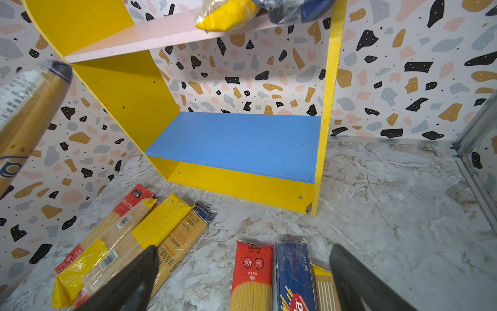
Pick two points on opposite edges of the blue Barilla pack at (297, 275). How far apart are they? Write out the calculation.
True span ≈ 7.0 cm
Edges: (276, 277), (312, 275)
Span in the image = √((312 - 276)² + (277 - 275)²) = 36 px
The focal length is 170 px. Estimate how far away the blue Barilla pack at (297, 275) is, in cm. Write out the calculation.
Depth = focal length × true span / span in the image = 170 × 7.0 / 36 = 33.1 cm
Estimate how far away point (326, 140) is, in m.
0.267
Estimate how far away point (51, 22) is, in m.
0.329
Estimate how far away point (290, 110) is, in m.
0.620
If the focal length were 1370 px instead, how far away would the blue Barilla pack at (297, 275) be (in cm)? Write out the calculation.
Depth = focal length × true span / span in the image = 1370 × 7.0 / 36 = 266.4 cm
